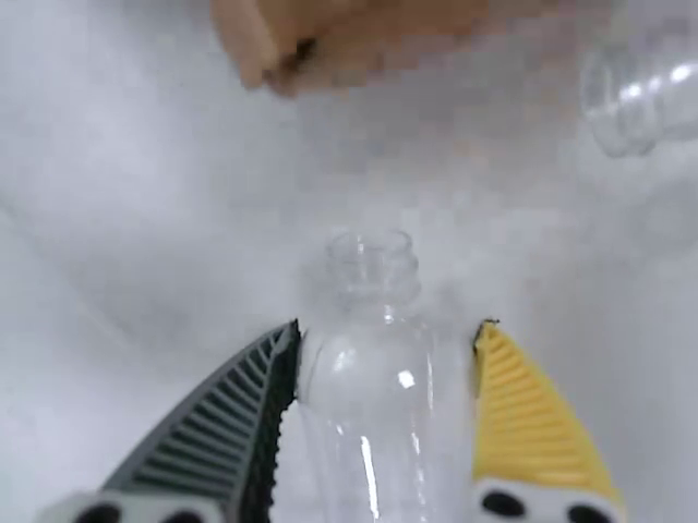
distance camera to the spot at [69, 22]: 0.099 m
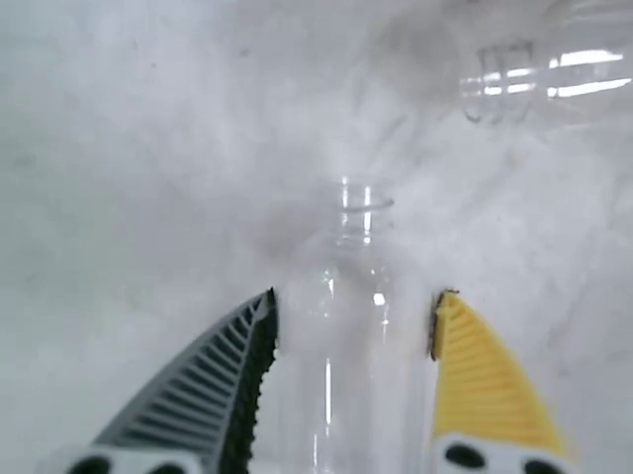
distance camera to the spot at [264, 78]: 0.131 m
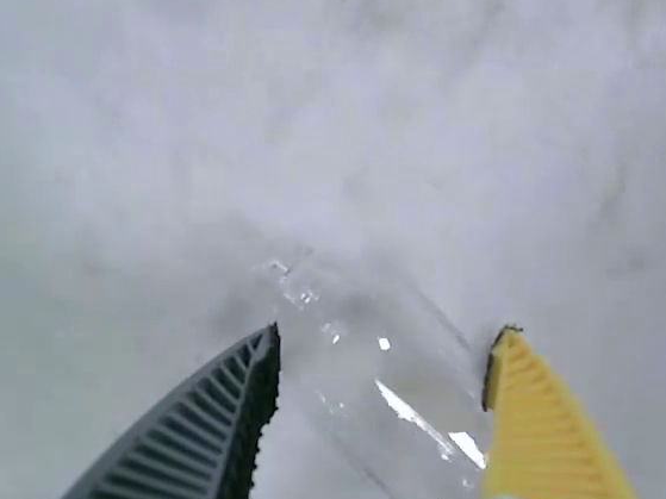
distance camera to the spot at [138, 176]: 0.143 m
